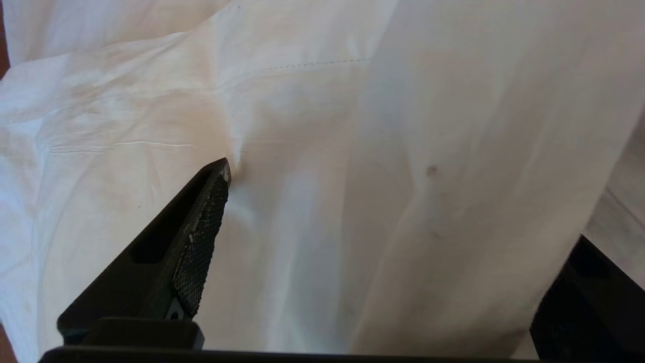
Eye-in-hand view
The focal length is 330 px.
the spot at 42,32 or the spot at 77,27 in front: the spot at 77,27
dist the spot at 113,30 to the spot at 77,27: 9 centimetres
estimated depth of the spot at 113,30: 33 centimetres
